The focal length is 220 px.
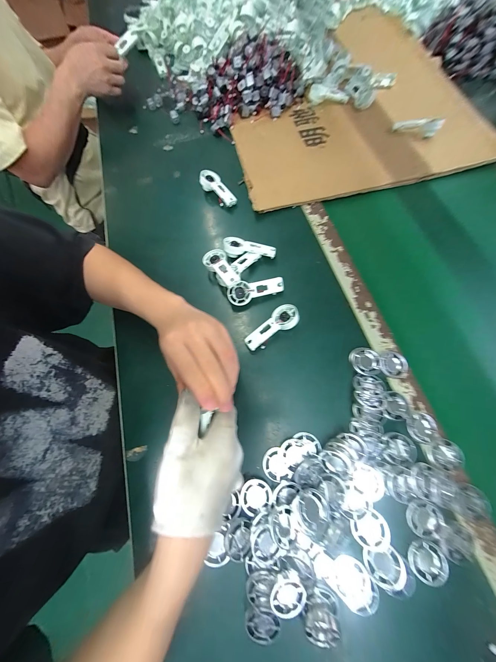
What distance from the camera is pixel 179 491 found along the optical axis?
0.615 ft

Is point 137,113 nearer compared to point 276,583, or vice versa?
point 276,583

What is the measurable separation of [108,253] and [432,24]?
0.99m

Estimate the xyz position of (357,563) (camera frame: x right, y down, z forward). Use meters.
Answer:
(0.123, 0.261, 0.248)

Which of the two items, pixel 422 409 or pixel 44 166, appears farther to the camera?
pixel 44 166

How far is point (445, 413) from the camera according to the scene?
1.095 ft

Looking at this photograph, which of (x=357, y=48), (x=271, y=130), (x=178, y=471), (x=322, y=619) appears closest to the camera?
(x=178, y=471)

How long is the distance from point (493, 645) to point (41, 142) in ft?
3.82

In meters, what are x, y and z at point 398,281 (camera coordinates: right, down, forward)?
(0.291, -0.095, 0.426)

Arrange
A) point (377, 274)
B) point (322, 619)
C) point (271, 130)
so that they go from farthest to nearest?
point (271, 130), point (377, 274), point (322, 619)

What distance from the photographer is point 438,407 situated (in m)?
0.33

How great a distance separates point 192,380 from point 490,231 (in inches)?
27.12

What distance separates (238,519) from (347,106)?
0.86 m

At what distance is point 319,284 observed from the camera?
0.39 m

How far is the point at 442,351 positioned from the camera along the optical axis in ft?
1.15

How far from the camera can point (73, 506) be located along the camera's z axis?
30.9 centimetres

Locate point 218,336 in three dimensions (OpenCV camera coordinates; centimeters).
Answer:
(-3.3, 0.6, 24.6)

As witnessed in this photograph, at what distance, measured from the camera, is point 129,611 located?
20.5 centimetres

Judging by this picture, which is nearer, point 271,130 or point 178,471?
point 178,471

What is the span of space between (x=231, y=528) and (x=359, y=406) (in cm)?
22.1

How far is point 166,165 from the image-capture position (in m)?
0.52

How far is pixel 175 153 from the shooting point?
53.2 centimetres

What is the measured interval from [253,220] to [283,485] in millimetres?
455
